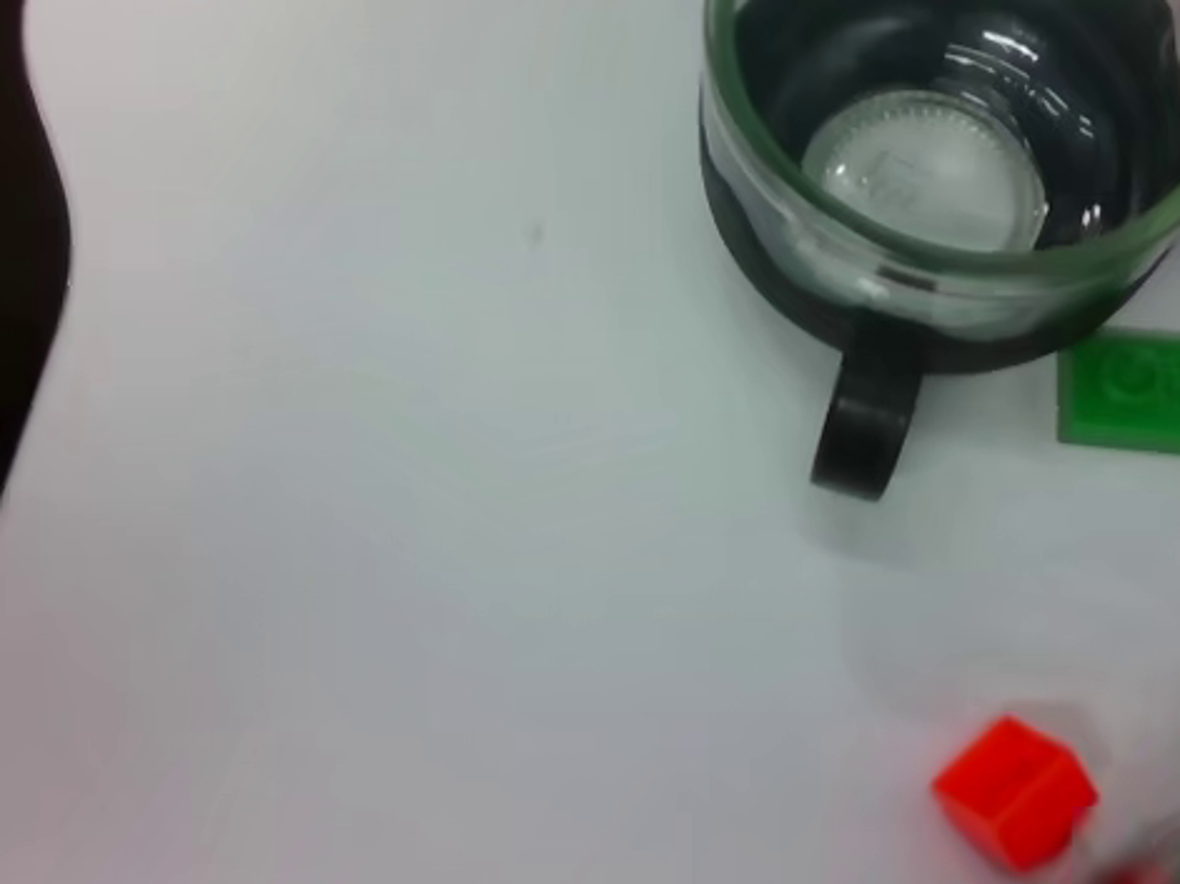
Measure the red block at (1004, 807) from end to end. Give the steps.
True span ≈ 1.9 cm
Edge pixels: (970, 842), (1066, 747)
Apparent span = √((1066 - 970)² + (842 - 747)²) = 135 px
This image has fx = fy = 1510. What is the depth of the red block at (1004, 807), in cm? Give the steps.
Depth = focal length × true span / apparent span = 1510 × 1.9 / 135 = 21.3 cm
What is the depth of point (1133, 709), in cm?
22.9
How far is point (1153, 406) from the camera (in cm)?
23.9
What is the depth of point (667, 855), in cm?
22.0
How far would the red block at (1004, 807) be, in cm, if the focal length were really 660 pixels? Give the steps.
Depth = focal length × true span / apparent span = 660 × 1.9 / 135 = 9.3 cm
